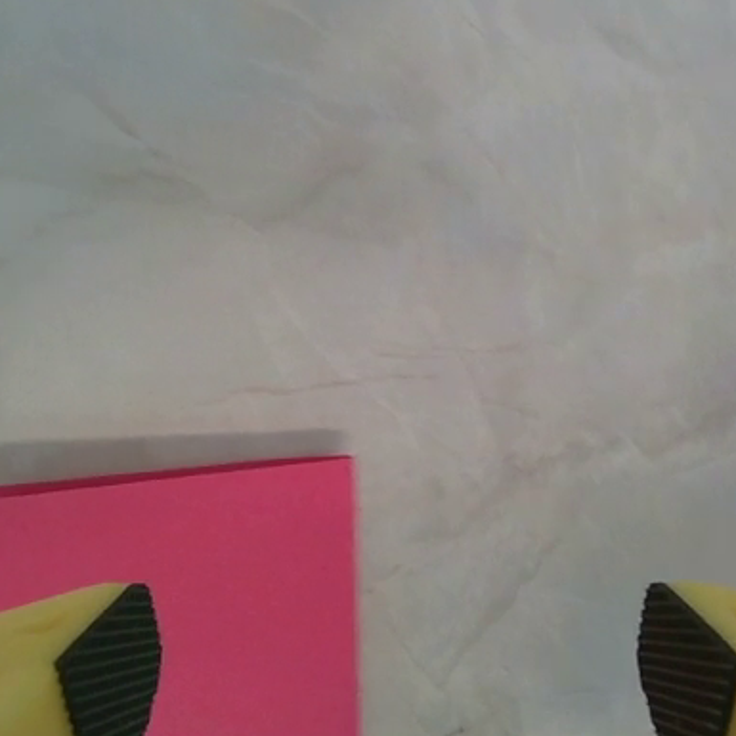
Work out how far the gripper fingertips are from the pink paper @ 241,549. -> 110 mm.
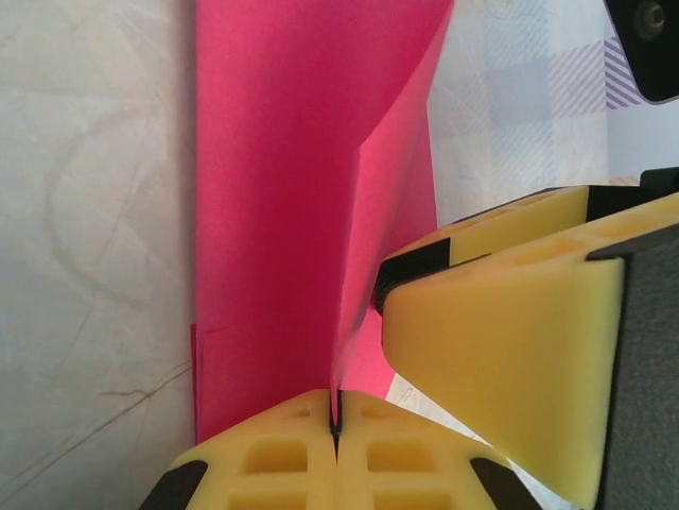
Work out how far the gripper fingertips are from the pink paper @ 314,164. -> 56 mm.
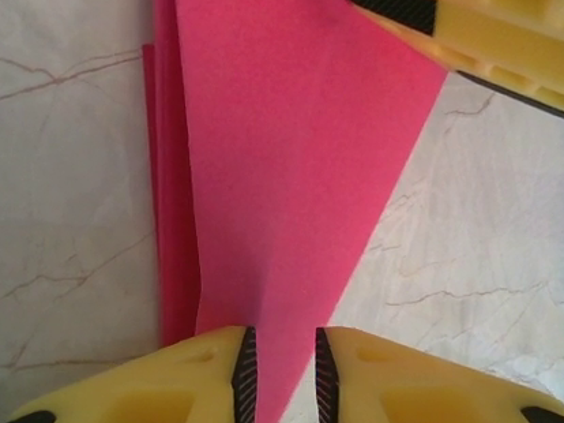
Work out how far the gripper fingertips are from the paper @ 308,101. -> 47 mm.
